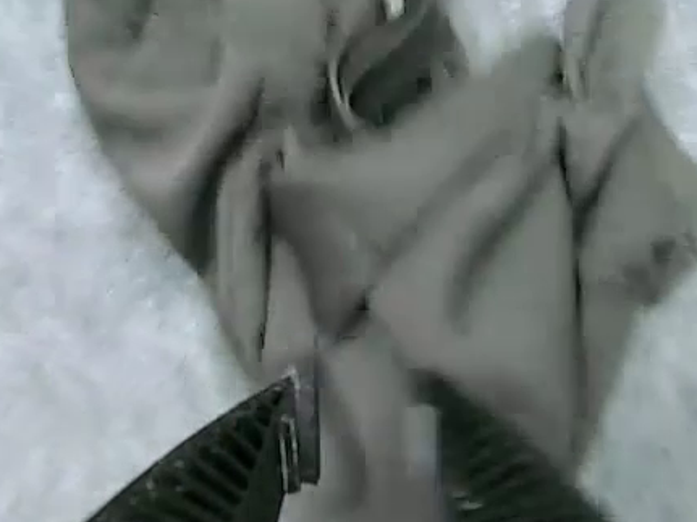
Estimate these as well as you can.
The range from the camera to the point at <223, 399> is 20.4 cm.
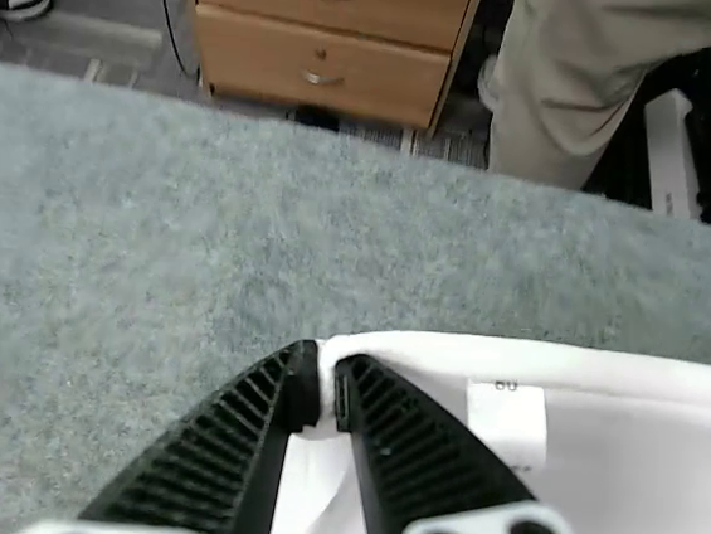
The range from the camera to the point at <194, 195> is 33.3 cm.
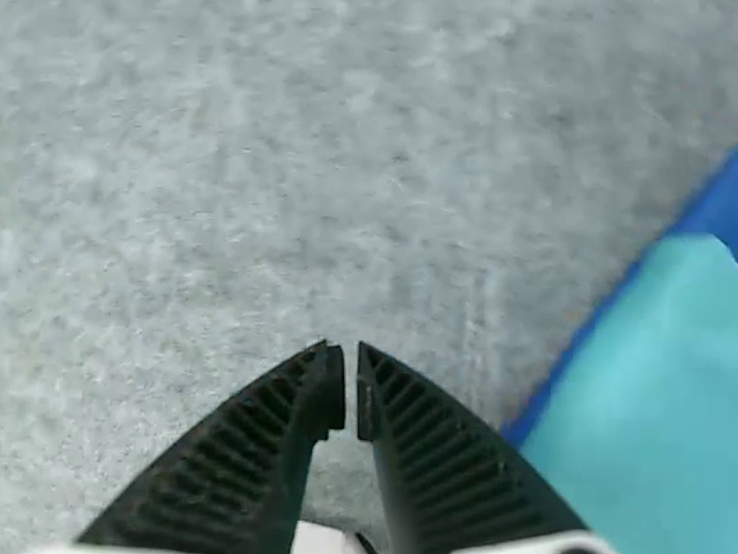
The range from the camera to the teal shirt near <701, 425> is 20.2 cm.
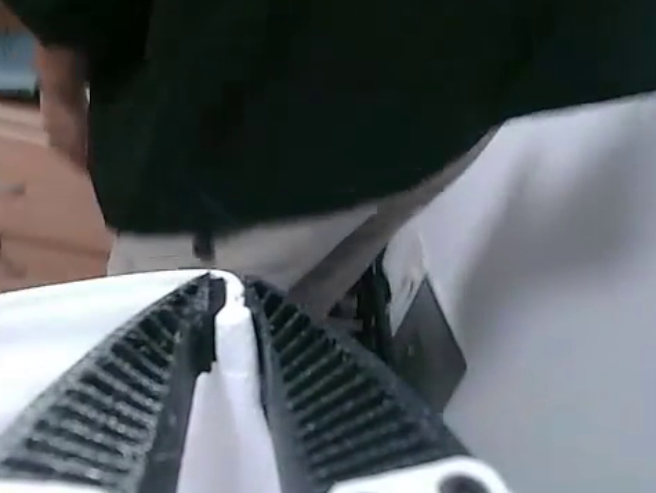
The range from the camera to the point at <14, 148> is 84.3 cm.
